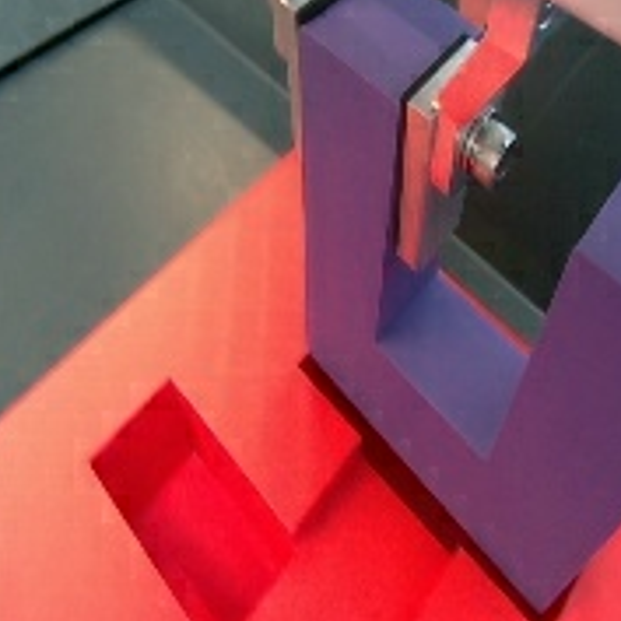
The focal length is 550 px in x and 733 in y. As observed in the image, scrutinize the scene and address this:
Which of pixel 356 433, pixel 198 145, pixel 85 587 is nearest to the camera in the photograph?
pixel 85 587

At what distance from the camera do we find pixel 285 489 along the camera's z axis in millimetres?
179

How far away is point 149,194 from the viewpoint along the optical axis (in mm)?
312

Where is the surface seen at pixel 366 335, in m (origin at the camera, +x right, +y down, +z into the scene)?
(0.017, 0.006, 0.164)

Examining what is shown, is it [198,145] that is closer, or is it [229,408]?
[229,408]

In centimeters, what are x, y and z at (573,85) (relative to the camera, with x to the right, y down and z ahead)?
(11.6, -7.4, 23.2)

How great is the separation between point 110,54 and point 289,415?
0.268m

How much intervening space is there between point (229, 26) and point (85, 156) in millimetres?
115

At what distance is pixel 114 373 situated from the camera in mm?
200

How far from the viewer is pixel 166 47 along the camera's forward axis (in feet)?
1.222

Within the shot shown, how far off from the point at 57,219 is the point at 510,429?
26.1 cm

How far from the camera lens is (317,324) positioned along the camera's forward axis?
0.187 meters

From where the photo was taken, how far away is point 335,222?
15.0 centimetres

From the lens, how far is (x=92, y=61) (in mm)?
367

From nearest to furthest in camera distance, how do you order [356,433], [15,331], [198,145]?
[356,433]
[15,331]
[198,145]

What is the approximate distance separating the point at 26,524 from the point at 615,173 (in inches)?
9.74

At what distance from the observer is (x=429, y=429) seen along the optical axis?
0.162m

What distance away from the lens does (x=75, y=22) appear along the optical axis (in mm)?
379

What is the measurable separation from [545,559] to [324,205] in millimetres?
94

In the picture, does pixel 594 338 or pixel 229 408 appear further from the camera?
pixel 229 408

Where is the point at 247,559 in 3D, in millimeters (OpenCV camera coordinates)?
(-24, 72, 215)

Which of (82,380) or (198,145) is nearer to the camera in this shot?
(82,380)
